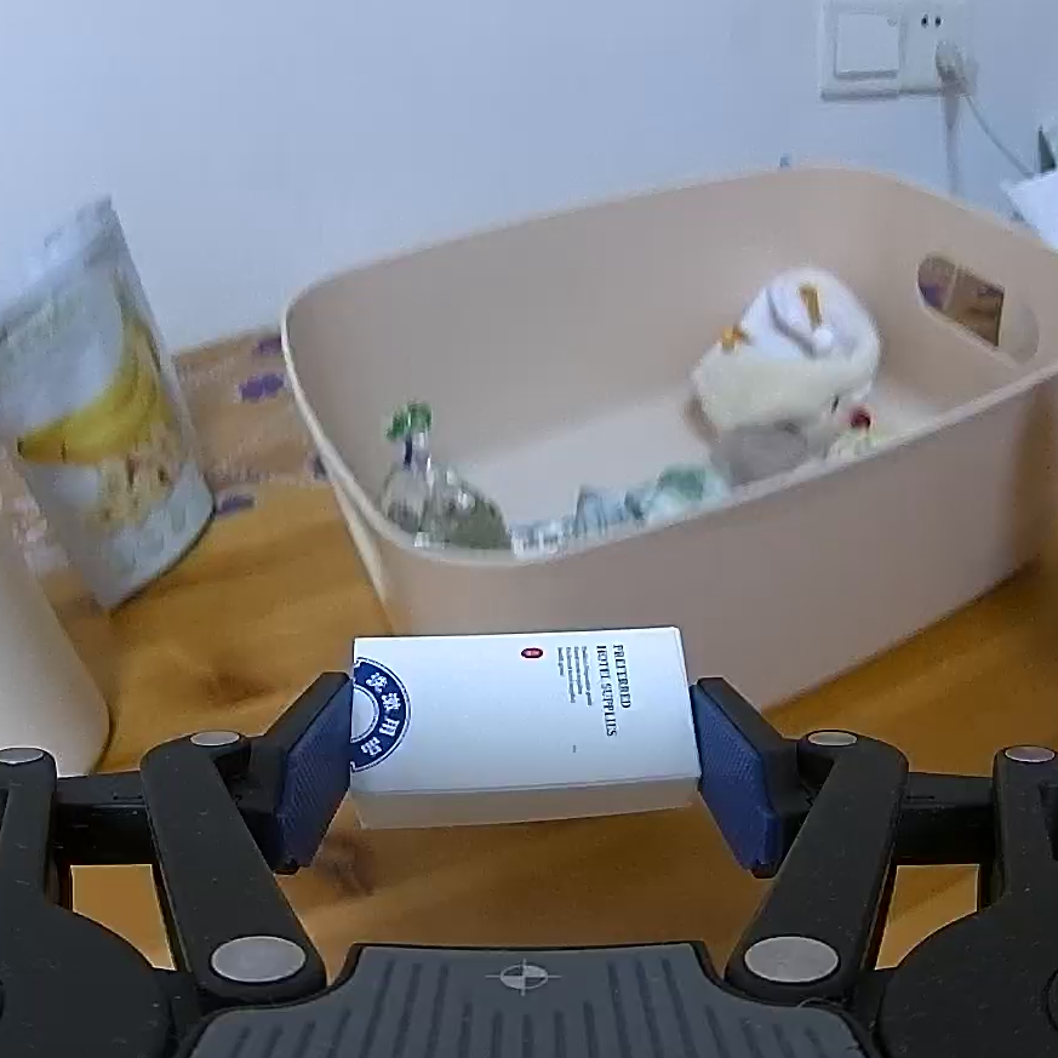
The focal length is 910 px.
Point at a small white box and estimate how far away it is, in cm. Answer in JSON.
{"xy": [530, 730], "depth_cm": 14.5}
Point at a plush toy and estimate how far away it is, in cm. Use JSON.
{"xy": [784, 366], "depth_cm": 39.1}
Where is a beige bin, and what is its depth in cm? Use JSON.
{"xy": [954, 524], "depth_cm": 27.0}
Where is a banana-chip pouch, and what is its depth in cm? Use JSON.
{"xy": [93, 415], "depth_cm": 35.9}
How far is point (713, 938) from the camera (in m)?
0.240
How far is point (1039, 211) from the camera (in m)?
0.436
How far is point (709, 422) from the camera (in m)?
0.441
